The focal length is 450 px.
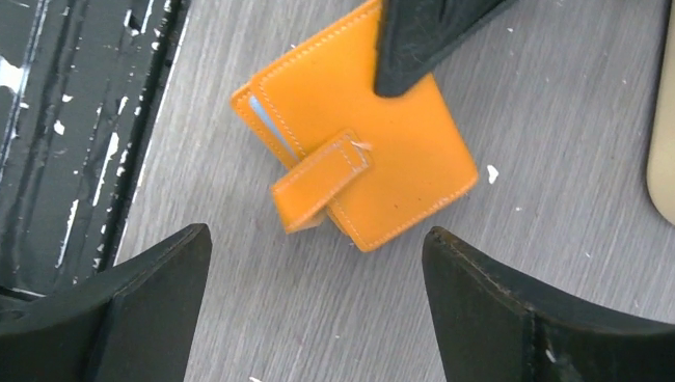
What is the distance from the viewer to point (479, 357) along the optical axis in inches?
3.90

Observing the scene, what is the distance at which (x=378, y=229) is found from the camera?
8.66 inches

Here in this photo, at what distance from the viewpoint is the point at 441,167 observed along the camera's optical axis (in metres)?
0.214

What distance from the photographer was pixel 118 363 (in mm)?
83

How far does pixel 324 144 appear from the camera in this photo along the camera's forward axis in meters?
0.197

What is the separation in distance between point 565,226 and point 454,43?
0.512 feet

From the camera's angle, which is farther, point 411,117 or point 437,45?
point 411,117

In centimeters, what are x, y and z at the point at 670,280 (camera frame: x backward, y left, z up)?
(-29.1, -21.1, -5.7)

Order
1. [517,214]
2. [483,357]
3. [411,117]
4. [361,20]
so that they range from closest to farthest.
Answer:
[483,357] → [361,20] → [411,117] → [517,214]

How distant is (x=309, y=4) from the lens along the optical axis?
9.47 inches

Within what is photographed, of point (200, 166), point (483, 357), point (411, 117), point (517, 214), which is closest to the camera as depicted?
point (483, 357)

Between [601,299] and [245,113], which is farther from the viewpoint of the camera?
[601,299]

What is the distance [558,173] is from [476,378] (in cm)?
20.5

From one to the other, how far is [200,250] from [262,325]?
0.135 metres

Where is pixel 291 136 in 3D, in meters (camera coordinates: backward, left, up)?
(-0.196, 0.020, 0.024)

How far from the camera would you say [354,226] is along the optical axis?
0.713 ft

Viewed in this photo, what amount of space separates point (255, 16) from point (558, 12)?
0.172m

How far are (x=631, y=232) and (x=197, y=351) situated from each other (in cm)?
27.2

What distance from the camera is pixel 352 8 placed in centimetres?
24.4

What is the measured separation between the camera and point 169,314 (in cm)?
11.1

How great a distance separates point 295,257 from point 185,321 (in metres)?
0.136

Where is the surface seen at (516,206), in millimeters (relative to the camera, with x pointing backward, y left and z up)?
(-271, -106, -9)

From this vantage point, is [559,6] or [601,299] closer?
[559,6]
